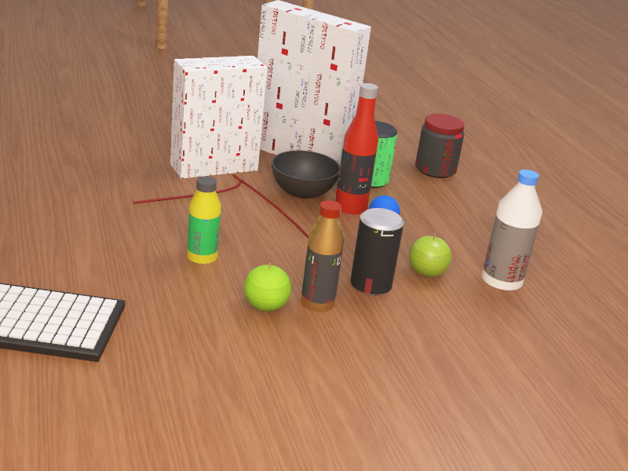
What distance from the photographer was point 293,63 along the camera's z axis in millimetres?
1669

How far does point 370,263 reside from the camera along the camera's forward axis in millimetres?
1334

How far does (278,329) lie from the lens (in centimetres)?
126.1

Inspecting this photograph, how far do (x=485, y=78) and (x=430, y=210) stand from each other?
2.747 feet

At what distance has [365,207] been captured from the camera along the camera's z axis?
1.598 meters

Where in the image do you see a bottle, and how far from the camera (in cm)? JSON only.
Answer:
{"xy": [513, 235], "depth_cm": 137.6}

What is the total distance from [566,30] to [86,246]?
2.004 meters

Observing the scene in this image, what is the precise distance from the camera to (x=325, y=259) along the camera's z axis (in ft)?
4.152

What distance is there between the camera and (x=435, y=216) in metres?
1.622

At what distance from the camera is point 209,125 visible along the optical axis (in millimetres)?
1610

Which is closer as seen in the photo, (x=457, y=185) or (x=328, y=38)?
(x=328, y=38)

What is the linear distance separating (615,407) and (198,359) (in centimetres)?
56.2

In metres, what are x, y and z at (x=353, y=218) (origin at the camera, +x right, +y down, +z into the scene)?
(0.070, -0.030, 1.578)

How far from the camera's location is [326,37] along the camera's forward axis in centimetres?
161.0

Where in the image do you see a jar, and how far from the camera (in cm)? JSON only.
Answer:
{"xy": [439, 145], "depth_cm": 172.8}

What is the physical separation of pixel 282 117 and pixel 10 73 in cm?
69.0

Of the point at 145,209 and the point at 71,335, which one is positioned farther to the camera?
the point at 145,209

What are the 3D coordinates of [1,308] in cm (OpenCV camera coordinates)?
(-42.2, 9.9, 120.4)

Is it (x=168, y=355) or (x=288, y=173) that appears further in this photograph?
(x=288, y=173)
